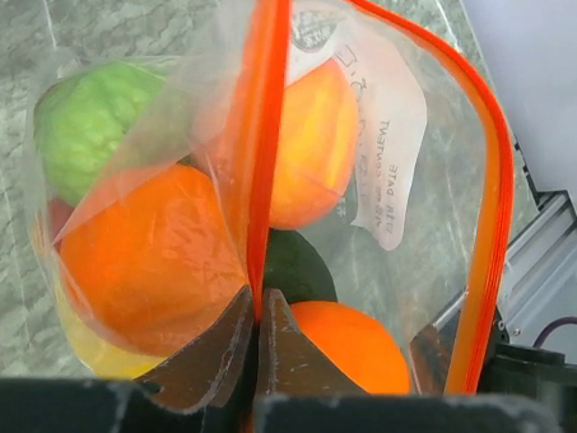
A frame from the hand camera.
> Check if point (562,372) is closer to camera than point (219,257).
nope
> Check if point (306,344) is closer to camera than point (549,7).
yep
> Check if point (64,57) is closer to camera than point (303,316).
nope
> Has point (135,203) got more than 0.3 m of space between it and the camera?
nope
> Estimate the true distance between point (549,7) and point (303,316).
0.487 m
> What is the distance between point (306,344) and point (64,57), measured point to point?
0.299 m
